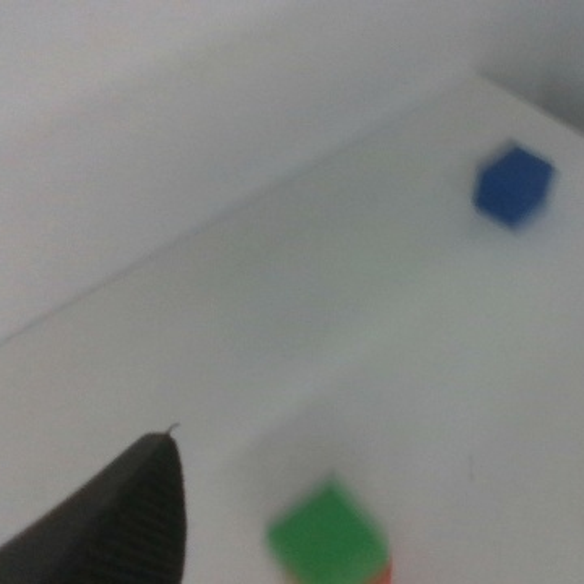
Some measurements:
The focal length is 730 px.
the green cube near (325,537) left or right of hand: Left
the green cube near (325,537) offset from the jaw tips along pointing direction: 23 cm
